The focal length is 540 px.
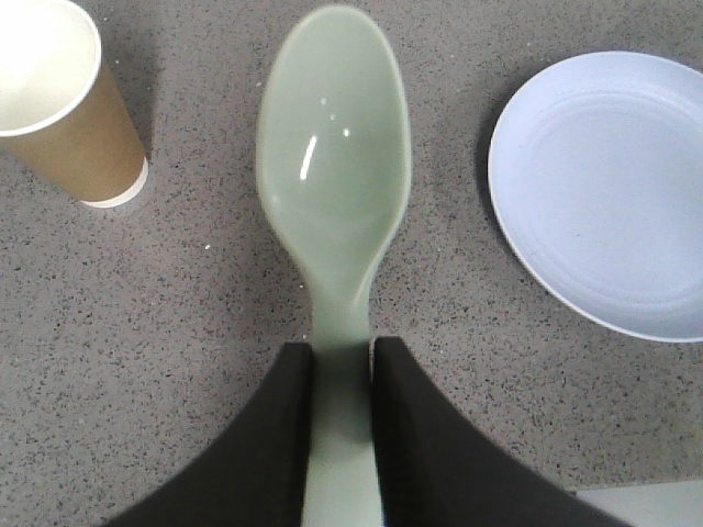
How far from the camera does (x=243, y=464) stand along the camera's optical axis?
0.072 meters

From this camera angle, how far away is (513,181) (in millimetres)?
401

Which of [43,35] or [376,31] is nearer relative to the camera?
[376,31]

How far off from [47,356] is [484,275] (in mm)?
304

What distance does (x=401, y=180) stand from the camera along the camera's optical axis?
134mm

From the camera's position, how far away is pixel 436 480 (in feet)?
0.221

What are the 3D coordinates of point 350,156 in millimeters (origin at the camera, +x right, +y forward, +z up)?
(3, 135, 22)

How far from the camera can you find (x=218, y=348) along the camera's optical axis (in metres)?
0.367

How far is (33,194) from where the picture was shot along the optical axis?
0.402m

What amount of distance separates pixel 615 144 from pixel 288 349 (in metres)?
0.396

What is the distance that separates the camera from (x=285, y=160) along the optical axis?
0.439ft

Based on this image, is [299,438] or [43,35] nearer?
[299,438]

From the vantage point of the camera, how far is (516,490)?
0.213 feet

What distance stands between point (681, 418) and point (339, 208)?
34.9cm

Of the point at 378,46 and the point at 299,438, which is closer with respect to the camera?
the point at 299,438

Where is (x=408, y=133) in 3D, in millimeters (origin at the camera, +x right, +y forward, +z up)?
(18, 139, 28)

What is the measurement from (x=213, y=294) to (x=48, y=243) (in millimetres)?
125
